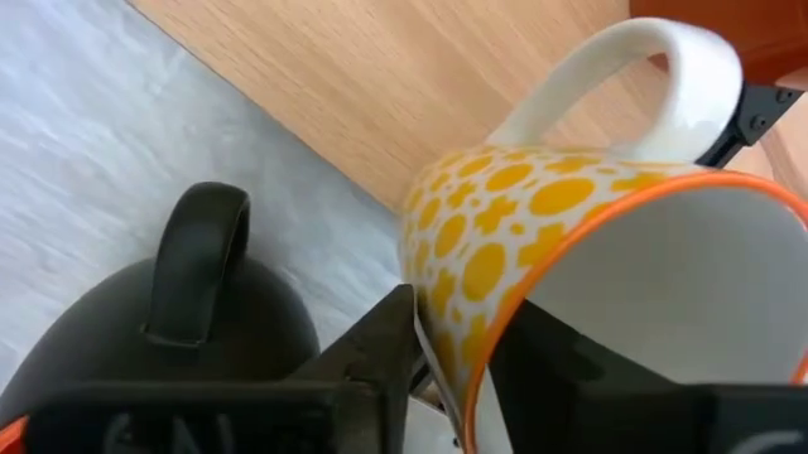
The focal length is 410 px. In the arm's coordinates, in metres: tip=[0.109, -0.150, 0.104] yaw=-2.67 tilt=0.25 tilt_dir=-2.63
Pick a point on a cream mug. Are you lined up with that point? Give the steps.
Cream mug: pixel (649, 244)
Where the gripper would land: (393, 221)
Gap right in the picture ≈ 0.062 m
Gap up in the picture ≈ 0.011 m, after correcting for the viewing angle (in raw pixels, the point is below the landing spot)
Picture right, in the arm's axes = (cos(yaw), sin(yaw)) = (cos(-2.67), sin(-2.67)) = (-0.891, -0.454)
Picture up, in the arm's axes = (-sin(yaw), cos(yaw)) = (0.454, -0.891)
Move = gap right · picture right + gap up · picture up = 0.062 · (-0.891, -0.454) + 0.011 · (0.454, -0.891) = (-0.050, -0.038) m
New position = tip + move = (0.109, -0.150) + (-0.050, -0.038) = (0.059, -0.188) m
Distance to move = √((-0.050)² + (-0.038)²) = 0.063 m
Lined up (within 0.02 m)? 0.063 ≥ 0.02, so no
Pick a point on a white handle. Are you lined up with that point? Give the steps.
White handle: pixel (705, 71)
Where the gripper would land: (393, 221)
Gap right in the picture ≈ 0.050 m
Gap up in the picture ≈ 0.058 m
Picture right, in the arm's axes = (cos(yaw), sin(yaw)) = (cos(-2.67), sin(-2.67)) = (-0.891, -0.454)
Picture up, in the arm's axes = (-sin(yaw), cos(yaw)) = (0.454, -0.891)
Move = gap right · picture right + gap up · picture up = 0.050 · (-0.891, -0.454) + 0.058 · (0.454, -0.891) = (-0.018, -0.074) m
New position = tip + move = (0.109, -0.150) + (-0.018, -0.074) = (0.091, -0.224) m
Distance to move = √((-0.018)² + (-0.074)²) = 0.076 m
Lined up (within 0.02 m)? 0.076 ≥ 0.02, so no
